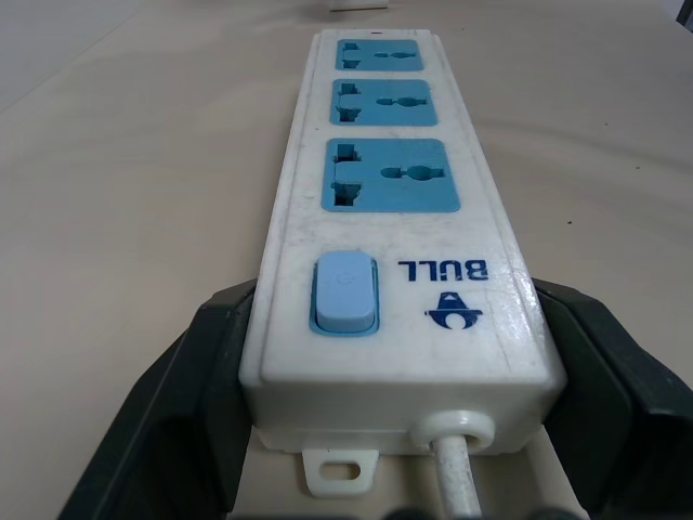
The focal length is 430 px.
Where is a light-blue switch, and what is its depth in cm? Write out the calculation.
Location: (343, 290)
Endpoints: (315, 291), (375, 291)
Apparent size = 375 - 315 = 60 px
Actual size ≈ 1.1 cm
Depth = focal length · actual size / apparent size = 430 · 1.1 / 60 = 7.9 cm
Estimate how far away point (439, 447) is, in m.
0.075
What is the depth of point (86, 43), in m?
0.288
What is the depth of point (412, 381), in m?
0.071
